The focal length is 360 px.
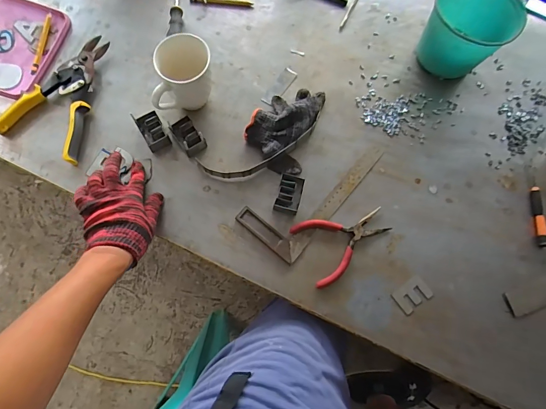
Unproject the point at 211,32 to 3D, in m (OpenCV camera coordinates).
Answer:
(-0.113, -0.315, 0.657)

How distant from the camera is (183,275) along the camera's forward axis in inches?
50.34

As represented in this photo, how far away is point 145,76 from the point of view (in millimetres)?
628

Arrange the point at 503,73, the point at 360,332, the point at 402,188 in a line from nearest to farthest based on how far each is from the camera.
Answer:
the point at 360,332
the point at 402,188
the point at 503,73

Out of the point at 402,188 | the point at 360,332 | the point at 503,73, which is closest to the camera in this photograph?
the point at 360,332

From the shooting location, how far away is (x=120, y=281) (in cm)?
125.2

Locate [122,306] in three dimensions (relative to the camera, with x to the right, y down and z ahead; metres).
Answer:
(-0.530, 0.360, 1.227)

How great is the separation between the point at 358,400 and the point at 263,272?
0.77 metres

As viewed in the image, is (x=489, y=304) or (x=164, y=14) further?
(x=164, y=14)

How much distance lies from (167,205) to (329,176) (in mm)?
271

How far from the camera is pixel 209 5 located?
67.4 cm

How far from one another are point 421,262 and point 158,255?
3.181 feet

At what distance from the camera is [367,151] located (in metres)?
0.61

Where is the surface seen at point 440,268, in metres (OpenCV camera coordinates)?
(0.258, 0.099, 0.573)

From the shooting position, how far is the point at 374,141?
0.62 meters

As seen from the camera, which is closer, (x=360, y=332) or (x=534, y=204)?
(x=360, y=332)

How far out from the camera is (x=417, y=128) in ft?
2.06

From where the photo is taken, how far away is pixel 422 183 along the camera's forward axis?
60.2 cm

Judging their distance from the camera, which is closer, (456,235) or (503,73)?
(456,235)

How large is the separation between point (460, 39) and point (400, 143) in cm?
17.0

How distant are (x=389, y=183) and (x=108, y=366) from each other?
1.11m

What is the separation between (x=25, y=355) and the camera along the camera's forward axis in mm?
317

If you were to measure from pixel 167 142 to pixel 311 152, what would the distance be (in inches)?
9.56
